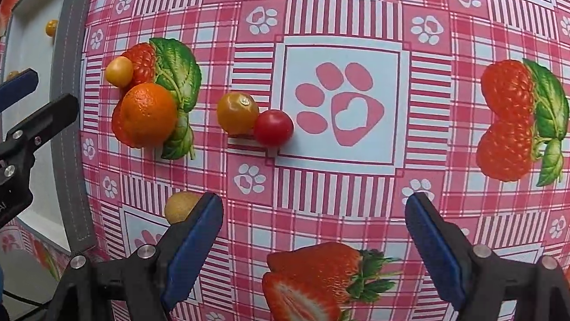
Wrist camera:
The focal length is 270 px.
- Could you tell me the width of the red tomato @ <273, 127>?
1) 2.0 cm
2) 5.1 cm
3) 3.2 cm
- 1) 2.0 cm
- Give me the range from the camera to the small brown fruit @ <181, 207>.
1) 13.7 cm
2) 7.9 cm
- 1) 13.7 cm
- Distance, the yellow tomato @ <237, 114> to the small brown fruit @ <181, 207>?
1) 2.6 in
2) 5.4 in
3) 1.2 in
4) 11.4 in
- 1) 2.6 in
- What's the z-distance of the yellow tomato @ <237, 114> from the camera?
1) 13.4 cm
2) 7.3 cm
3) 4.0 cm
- 1) 13.4 cm
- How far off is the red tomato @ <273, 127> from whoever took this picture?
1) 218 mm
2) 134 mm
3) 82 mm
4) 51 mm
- 2) 134 mm
